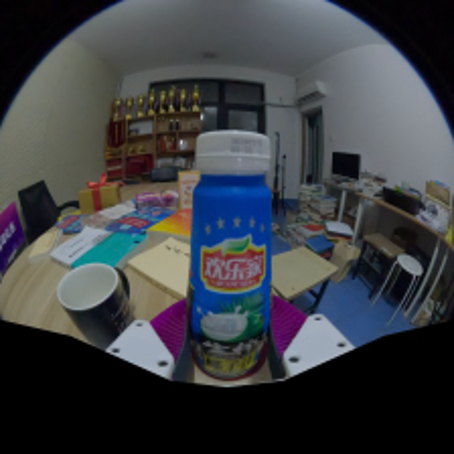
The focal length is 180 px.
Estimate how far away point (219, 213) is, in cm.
8.3
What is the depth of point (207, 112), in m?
2.933
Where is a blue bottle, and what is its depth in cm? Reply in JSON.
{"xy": [230, 294], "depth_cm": 9.0}
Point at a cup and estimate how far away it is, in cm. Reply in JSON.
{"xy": [96, 296], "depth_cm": 16.7}
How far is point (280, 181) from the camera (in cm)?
359.7
